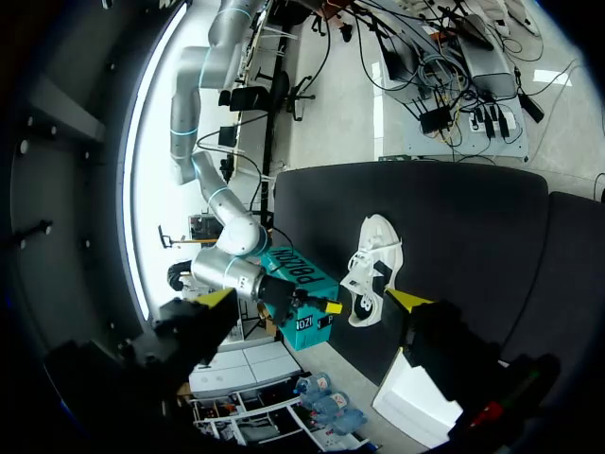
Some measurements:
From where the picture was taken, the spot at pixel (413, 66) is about 70 cm away.
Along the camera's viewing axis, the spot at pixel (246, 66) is 246 cm out.
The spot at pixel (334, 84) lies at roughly 180 cm from the camera.
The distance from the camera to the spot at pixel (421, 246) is 40 cm.
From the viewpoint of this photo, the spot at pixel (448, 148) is 83 cm away.
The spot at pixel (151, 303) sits 267 cm from the camera.
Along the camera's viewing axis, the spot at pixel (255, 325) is 348 cm out.
